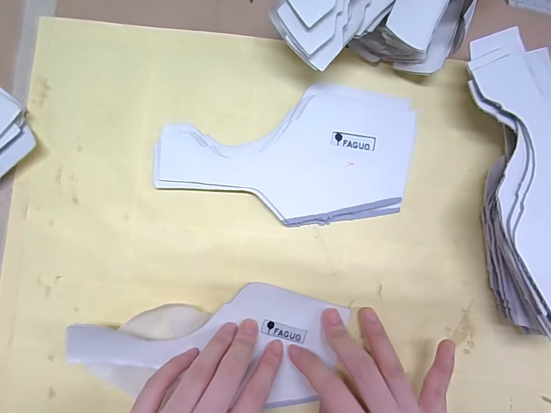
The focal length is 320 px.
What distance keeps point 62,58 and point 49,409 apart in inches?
10.52

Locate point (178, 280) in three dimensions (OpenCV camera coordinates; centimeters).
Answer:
(-7.6, 5.7, 25.1)

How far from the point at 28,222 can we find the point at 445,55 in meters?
0.349

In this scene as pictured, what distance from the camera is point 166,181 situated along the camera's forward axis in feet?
0.816

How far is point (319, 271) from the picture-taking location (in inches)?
10.05

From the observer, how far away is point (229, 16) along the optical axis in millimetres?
265

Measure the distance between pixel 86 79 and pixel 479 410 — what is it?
404 millimetres

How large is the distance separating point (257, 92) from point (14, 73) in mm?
196

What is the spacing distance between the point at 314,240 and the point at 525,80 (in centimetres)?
19.3

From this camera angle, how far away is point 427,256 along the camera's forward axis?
25.8cm

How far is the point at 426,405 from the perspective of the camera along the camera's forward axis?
0.224 m

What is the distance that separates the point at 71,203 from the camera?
25.2cm

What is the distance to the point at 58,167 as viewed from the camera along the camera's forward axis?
0.254m

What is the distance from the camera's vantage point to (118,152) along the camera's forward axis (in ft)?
0.845

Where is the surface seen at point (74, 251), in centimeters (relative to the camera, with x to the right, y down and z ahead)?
(-15.6, 3.5, 25.0)

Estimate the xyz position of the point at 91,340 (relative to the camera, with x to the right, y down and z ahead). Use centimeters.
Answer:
(-12.8, 9.3, 22.5)

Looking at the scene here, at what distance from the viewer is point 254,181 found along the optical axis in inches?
9.81

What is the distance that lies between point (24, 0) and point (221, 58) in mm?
167
